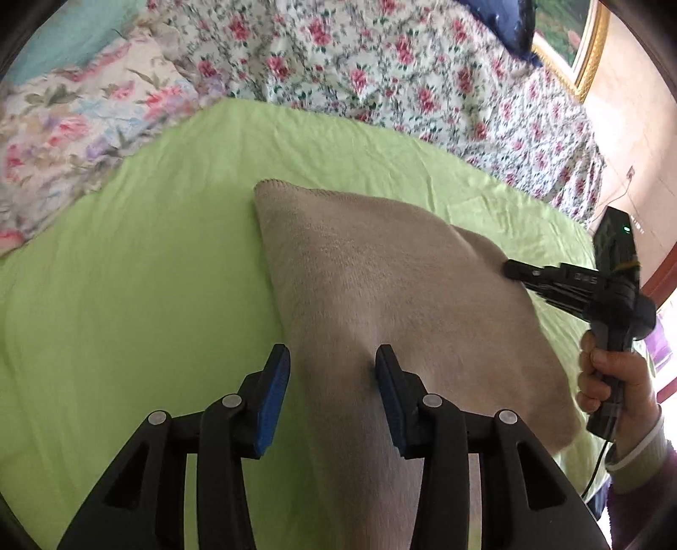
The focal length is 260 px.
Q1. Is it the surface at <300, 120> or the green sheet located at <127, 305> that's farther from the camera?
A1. surface at <300, 120>

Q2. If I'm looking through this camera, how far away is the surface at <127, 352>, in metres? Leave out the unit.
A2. 0.145

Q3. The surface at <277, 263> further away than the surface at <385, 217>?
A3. No.

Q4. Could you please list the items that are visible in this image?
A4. Visible items include a brown cloth, a green sheet, floral fabrics, black gripper jaws, a hand with a black handheld device, and a gold picture frame.

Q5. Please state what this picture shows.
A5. The picture shows a brown piece of fabric on a green-covered surface, with black gripper jaws in the foreground and a hand holding another black device at the right.

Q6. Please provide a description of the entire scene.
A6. A brown cloth lies on a light green sheet, with floral fabrics gathered along the far side and the left. Two black gripper jaws with blue inner surfaces extend from the bottom edge, while a hand at the right holds a black gripping device at the edge of the cloth. Part of a gold-framed picture is visible on the wall in the upper right.

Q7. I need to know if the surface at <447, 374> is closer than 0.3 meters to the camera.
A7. Yes.

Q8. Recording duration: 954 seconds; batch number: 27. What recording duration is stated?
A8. The stated recording duration is 954 seconds.

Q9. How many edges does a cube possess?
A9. A cube possesses twelve edges.

